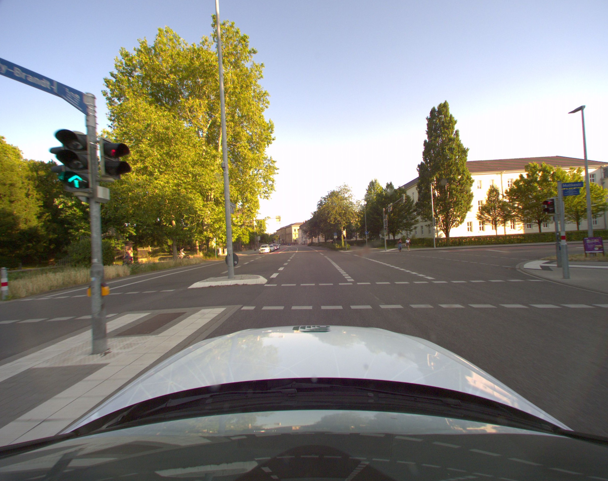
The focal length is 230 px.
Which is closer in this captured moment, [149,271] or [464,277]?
[464,277]

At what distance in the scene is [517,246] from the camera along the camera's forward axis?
961 inches

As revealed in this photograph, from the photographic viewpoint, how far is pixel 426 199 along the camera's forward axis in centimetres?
3566

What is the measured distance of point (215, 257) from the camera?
3031 centimetres

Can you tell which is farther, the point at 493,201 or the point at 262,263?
the point at 493,201

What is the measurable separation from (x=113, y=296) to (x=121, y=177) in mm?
6556

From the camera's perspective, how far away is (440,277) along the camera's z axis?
29.5ft

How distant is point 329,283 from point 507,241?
3344cm

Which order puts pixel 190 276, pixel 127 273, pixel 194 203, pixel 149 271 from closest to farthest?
pixel 190 276, pixel 127 273, pixel 149 271, pixel 194 203

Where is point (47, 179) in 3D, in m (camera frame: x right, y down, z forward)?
(-44.45, -9.94, 38.70)

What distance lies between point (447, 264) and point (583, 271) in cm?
513

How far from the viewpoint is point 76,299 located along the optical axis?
7.81 meters

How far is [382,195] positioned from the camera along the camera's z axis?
40808 mm

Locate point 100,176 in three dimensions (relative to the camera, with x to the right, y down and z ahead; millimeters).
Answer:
(-3228, -957, 3525)

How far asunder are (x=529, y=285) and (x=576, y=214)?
4086 centimetres

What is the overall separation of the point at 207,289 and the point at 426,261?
13432 millimetres

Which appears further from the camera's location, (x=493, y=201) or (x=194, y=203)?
(x=493, y=201)

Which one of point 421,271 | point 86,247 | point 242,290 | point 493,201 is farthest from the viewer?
point 493,201

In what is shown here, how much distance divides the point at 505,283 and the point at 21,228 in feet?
125

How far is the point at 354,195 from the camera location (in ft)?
122

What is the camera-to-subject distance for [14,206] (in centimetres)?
2215

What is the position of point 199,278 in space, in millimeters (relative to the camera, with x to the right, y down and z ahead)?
(-5378, 1920, 11239)

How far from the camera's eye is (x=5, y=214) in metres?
20.7
